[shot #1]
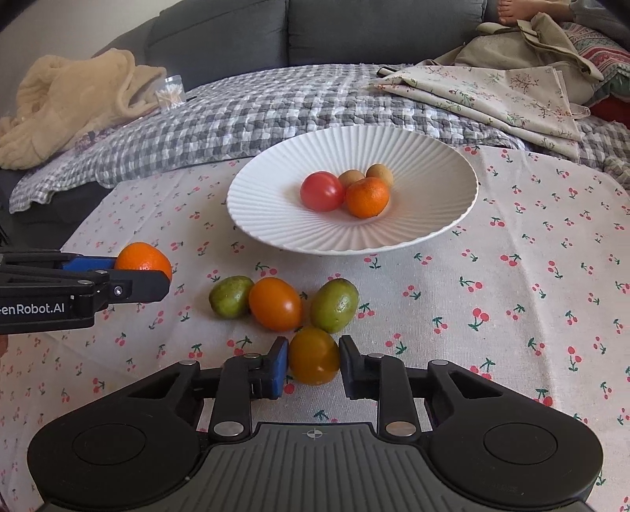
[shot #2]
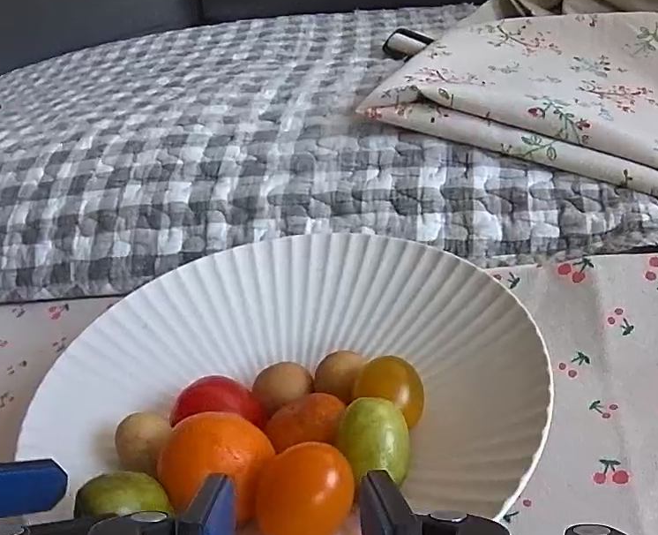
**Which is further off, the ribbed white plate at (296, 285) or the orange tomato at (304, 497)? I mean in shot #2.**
Of the two, the ribbed white plate at (296, 285) and the orange tomato at (304, 497), the farther is the ribbed white plate.

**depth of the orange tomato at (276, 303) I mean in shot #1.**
Measured from the camera, the orange tomato at (276, 303) is 17.7 cm away.

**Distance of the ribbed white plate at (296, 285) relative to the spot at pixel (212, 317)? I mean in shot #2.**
The vector from the spot at pixel (212, 317) to the ribbed white plate at (296, 285) has a length of 4.4 cm.

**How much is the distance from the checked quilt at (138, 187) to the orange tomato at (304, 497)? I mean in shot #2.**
Measured point to point, the checked quilt at (138, 187) and the orange tomato at (304, 497) are 27.1 cm apart.

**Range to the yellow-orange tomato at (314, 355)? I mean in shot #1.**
The distance from the camera to the yellow-orange tomato at (314, 355) is 12.6 cm.

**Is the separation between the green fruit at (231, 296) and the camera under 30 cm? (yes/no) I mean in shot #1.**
yes

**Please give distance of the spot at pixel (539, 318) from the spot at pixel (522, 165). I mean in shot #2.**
Measured in 3D, the distance from the spot at pixel (539, 318) to the spot at pixel (522, 165) is 10.4 cm.

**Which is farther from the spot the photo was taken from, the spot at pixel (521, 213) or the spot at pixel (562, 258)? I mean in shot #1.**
Ranking the spot at pixel (521, 213) and the spot at pixel (562, 258) by depth, the farther comes out as the spot at pixel (521, 213).

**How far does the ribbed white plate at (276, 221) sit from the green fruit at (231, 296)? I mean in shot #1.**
The ribbed white plate at (276, 221) lies at a distance from the green fruit at (231, 296) of about 7.2 cm.

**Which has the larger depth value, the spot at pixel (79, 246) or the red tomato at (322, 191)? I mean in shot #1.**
For the spot at pixel (79, 246) versus the red tomato at (322, 191), the deeper object is the spot at pixel (79, 246).

